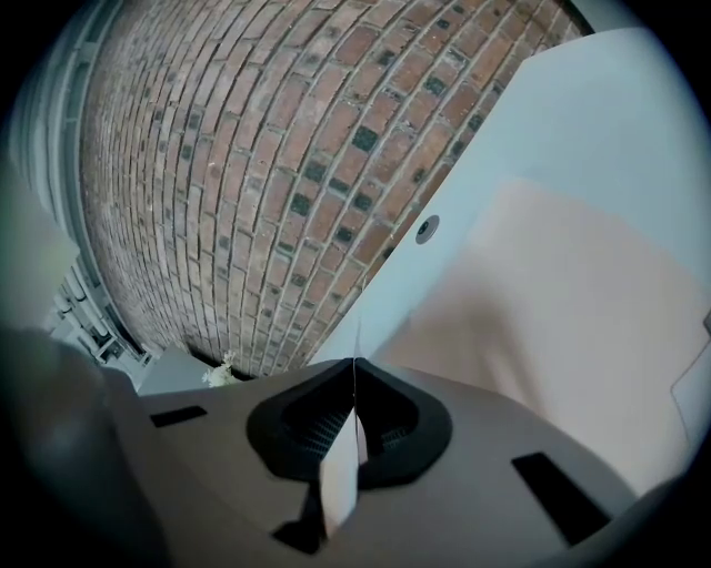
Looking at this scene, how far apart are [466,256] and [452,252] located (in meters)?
0.026

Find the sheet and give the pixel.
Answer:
[339,473]

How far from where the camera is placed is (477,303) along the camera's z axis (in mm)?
137

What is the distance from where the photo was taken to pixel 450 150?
10.55 inches

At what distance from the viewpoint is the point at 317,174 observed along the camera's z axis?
30.9 cm

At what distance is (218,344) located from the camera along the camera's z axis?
2.252 feet

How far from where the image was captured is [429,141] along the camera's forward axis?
0.263 metres

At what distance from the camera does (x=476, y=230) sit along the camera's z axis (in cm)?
17.2

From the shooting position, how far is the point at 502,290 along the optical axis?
0.117 meters

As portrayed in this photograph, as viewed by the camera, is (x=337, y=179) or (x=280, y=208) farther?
(x=280, y=208)

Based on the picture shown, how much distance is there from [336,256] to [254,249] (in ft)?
0.719

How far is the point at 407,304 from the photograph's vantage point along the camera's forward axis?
244 millimetres

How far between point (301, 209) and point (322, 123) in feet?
0.600

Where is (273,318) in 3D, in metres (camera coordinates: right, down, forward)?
(-0.286, 0.141, 0.546)

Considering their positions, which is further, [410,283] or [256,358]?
[256,358]

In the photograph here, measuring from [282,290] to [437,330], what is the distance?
1.417 feet

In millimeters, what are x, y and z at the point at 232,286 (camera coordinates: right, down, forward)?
(-399, 26, 474)

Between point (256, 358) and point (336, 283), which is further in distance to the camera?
point (256, 358)
